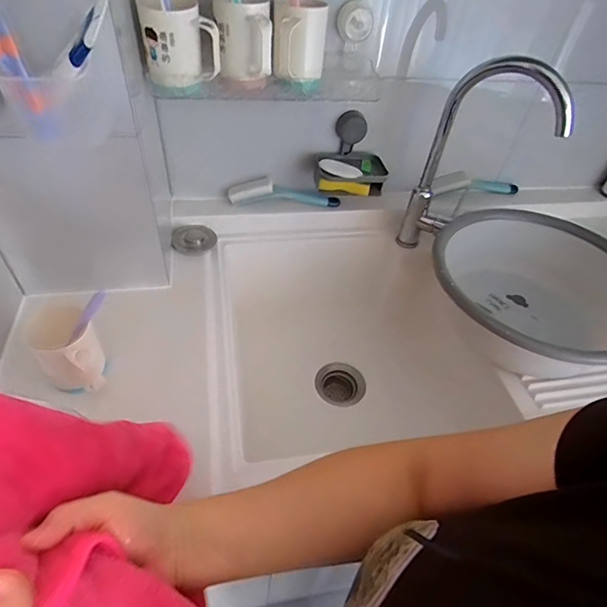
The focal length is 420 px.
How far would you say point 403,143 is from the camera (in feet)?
2.837

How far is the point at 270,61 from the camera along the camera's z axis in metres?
0.613

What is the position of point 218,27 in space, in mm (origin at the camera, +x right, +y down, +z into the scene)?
(-123, -396, 605)

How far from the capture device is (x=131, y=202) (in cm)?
60.9

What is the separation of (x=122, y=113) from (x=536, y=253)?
0.756 meters

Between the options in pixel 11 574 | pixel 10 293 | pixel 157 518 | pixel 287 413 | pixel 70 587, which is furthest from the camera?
pixel 287 413

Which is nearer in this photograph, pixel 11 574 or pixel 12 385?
pixel 11 574

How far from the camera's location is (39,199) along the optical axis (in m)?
0.585

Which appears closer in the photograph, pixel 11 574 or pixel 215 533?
pixel 11 574

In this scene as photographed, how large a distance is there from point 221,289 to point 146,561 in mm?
537

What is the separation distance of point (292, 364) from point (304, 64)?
0.663m

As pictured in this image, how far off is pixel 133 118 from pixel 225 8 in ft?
0.696

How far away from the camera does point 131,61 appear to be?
1.978 feet

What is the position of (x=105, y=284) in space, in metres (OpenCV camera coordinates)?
(-0.336, -0.032, 0.714)

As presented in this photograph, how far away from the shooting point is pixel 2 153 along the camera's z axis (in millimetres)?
513

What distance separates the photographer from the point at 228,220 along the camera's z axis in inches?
35.41

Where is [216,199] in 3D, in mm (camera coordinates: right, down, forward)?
(-180, -215, 873)

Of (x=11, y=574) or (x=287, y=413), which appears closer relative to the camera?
(x=11, y=574)

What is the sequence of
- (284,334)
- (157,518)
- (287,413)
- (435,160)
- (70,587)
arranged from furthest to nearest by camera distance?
1. (284,334)
2. (287,413)
3. (435,160)
4. (157,518)
5. (70,587)

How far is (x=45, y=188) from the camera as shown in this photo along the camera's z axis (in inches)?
22.47

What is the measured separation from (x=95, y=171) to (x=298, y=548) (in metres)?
0.507

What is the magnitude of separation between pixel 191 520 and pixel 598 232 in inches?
32.96

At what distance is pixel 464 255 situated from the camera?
2.885 feet
